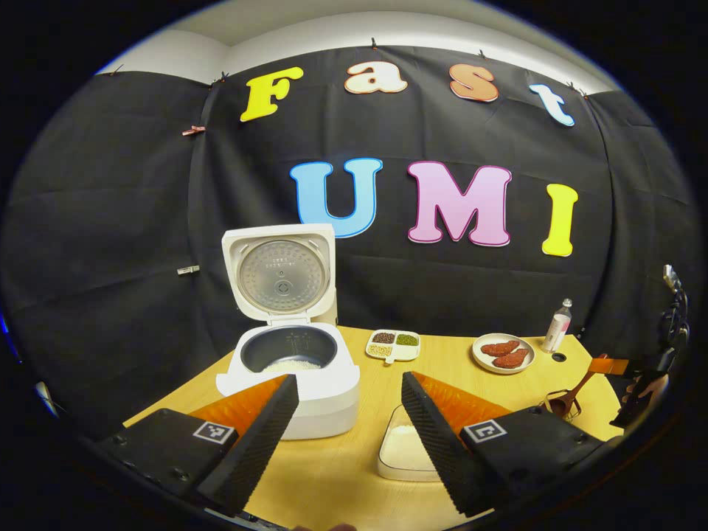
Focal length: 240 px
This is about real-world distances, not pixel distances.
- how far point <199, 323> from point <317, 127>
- 106.3 centimeters.
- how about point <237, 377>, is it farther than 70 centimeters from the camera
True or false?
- False.
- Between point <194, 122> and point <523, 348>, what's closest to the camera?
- Point <523, 348>.
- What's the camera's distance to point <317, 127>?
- 72.5 centimeters.
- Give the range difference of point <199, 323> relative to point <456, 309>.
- 13.4 centimeters.
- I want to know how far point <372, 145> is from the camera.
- 70.5 centimeters.
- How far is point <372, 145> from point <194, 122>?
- 87.8 centimeters.
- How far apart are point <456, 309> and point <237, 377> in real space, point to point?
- 70.7 centimeters.
